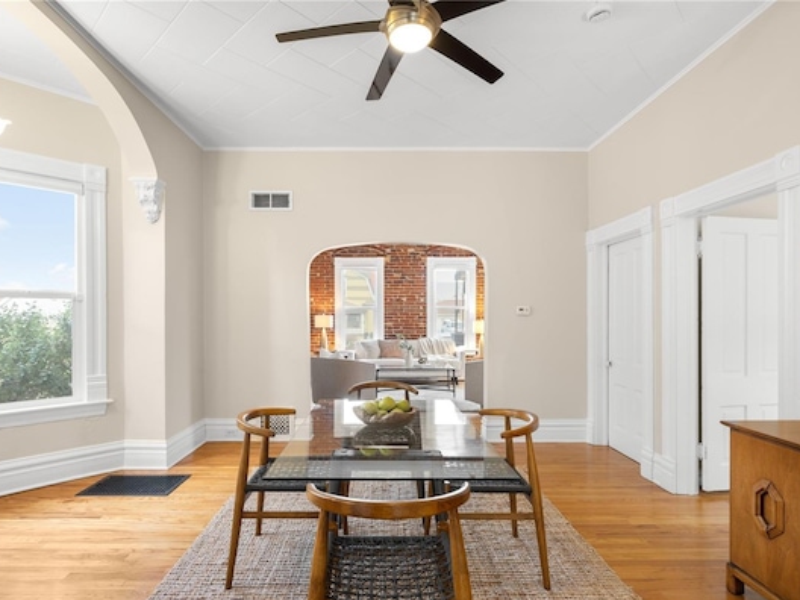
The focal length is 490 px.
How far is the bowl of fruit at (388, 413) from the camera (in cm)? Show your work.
Edge pixels: (354, 412), (415, 410)
Real span ≈ 30.5 cm
Apparent span = sqrt((415 - 354)^2 + (412 - 410)^2) = 61 px
Distance = focal length * real span / apparent span = 490 * 30.5 / 61 = 245.0 cm
